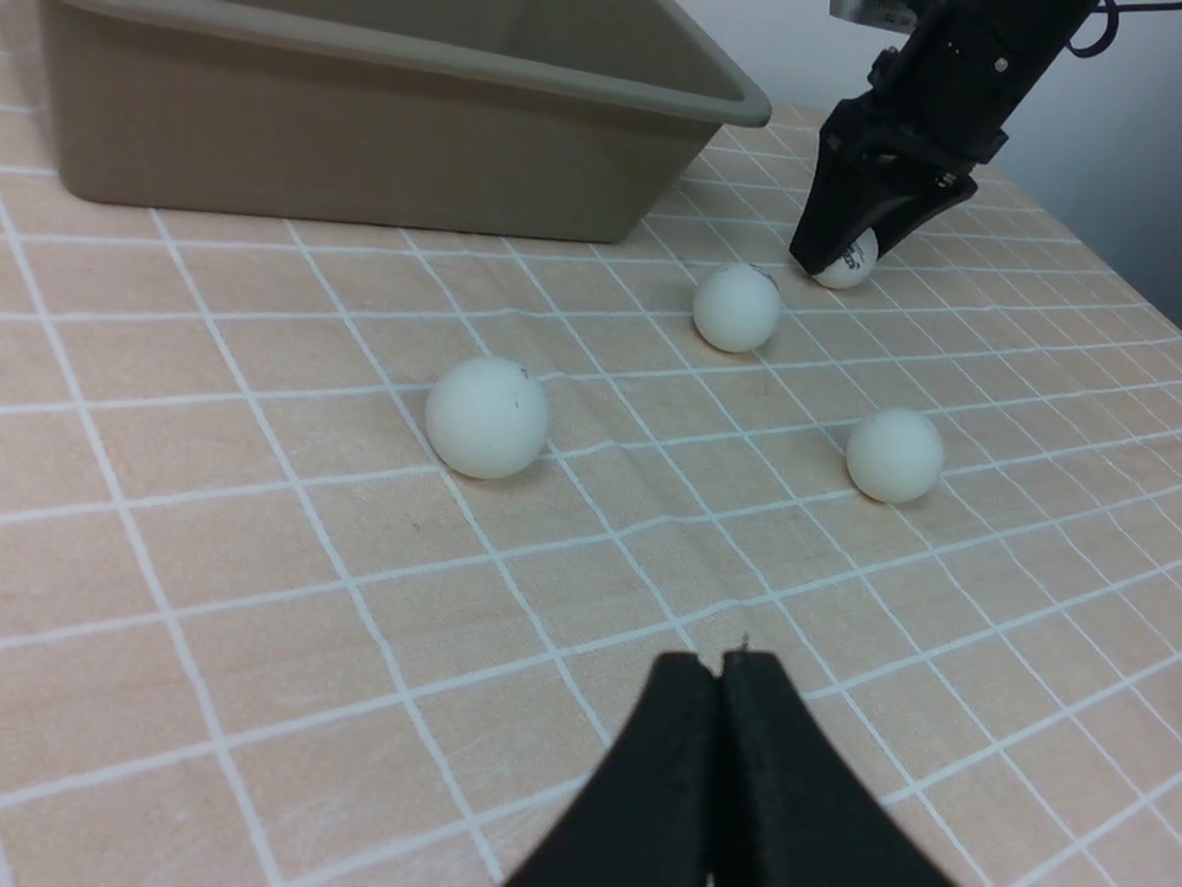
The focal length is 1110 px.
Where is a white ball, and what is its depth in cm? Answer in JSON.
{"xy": [486, 408], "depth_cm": 33.8}
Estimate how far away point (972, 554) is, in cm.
46.3
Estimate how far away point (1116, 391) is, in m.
0.678
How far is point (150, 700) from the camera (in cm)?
25.5
